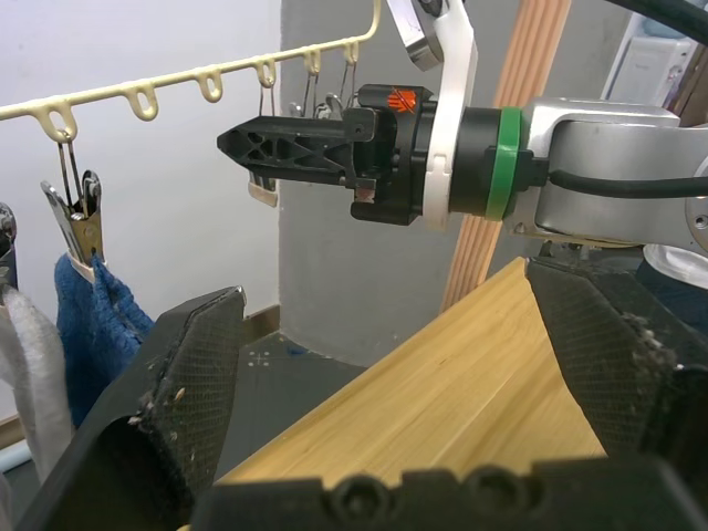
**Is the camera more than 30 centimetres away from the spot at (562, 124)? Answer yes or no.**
no

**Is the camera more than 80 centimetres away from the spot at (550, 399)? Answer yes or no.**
no

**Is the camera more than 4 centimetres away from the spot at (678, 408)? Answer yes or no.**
yes

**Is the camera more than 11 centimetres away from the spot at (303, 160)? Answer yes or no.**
yes

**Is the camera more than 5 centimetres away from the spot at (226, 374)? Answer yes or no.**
yes

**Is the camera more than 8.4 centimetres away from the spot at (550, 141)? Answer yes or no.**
yes

